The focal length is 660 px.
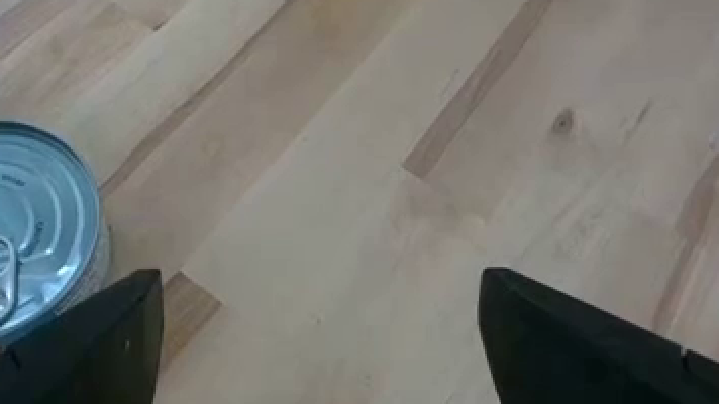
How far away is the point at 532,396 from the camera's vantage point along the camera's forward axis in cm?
9.4

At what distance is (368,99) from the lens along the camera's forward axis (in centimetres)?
30.3

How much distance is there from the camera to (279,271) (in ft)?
0.847

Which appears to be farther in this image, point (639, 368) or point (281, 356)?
point (281, 356)

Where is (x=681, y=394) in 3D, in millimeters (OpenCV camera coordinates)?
(31, 19, 69)

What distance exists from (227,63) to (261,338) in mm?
130

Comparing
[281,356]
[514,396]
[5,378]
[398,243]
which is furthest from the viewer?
[398,243]

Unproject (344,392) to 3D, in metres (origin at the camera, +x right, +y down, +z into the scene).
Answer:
(-0.006, 0.069, 0.242)

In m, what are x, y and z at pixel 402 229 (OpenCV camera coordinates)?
(0.017, 0.011, 0.276)

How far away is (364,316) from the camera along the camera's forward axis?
25.6 cm

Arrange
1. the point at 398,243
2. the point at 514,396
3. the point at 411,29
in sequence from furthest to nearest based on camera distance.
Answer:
the point at 411,29 → the point at 398,243 → the point at 514,396

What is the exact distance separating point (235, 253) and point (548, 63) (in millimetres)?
181

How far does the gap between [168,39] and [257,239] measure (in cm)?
11.1

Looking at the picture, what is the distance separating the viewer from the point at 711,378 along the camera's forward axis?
73 mm

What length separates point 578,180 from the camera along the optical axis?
30.2cm

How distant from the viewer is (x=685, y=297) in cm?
28.5

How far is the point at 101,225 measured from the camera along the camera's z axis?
226 mm

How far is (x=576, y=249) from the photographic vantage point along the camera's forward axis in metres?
0.286

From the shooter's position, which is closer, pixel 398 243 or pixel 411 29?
pixel 398 243

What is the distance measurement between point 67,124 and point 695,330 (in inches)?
10.70

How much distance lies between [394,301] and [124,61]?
16.3 centimetres

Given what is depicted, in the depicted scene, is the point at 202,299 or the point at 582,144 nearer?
the point at 202,299

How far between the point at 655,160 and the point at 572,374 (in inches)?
10.11
